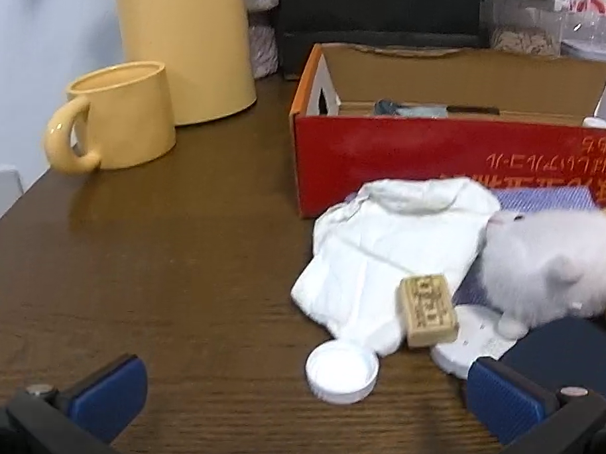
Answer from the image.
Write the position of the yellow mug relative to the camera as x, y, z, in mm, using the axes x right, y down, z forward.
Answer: [-162, -115, 385]
